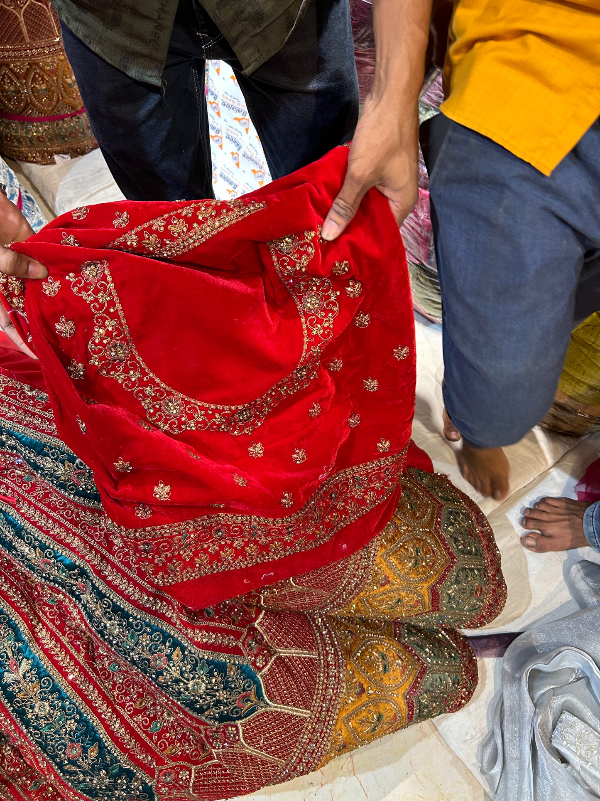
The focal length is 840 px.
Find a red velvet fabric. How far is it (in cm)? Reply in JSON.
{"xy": [230, 375], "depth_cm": 86.3}
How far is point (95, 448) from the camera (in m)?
0.827
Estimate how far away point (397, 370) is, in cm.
92.1
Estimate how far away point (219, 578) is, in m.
0.873
